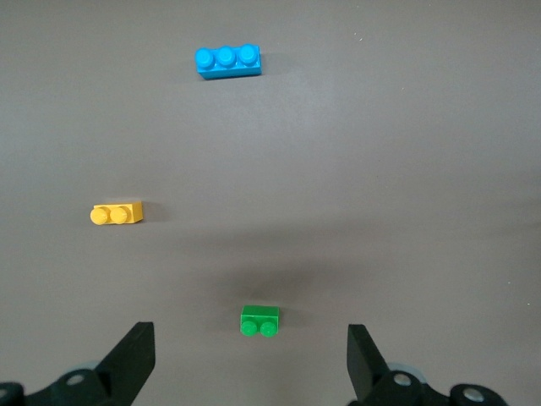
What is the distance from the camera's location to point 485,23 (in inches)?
19.77

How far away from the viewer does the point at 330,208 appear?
0.549m

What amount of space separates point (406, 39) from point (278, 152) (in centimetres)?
26.6

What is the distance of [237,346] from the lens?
59.0cm

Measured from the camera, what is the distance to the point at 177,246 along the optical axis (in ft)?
1.851

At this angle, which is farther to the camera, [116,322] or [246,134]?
[116,322]

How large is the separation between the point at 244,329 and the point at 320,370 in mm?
180

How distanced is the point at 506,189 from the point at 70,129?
0.730 metres

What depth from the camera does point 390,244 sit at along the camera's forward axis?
55.7cm

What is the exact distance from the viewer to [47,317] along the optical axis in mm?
588

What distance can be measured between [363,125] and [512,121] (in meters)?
0.241

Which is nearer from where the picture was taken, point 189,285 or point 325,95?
point 325,95

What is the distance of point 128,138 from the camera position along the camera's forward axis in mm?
538

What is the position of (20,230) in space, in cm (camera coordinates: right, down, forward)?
(-43.9, 4.1, 56.5)

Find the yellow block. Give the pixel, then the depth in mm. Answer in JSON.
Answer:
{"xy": [117, 215], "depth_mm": 505}

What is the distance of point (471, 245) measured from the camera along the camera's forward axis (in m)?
0.554

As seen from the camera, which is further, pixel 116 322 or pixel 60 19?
pixel 116 322

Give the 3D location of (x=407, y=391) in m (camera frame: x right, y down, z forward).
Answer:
(0.041, 0.056, 0.098)
